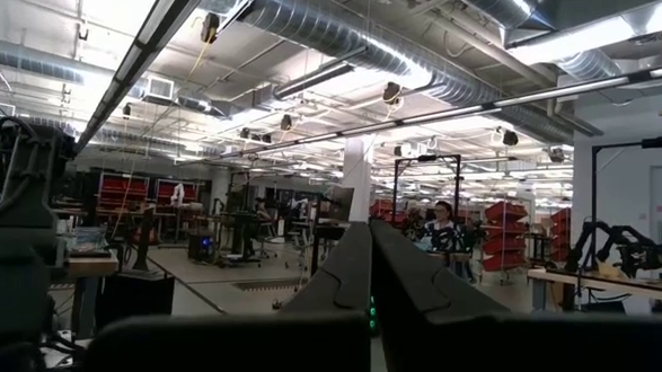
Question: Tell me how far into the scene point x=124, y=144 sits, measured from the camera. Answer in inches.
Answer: 195.5

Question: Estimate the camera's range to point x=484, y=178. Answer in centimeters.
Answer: 496.4

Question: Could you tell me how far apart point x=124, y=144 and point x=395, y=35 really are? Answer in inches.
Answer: 154.4

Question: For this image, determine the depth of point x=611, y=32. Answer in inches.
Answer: 96.8

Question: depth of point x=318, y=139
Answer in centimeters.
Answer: 531.7

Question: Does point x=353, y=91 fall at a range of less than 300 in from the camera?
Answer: Yep.

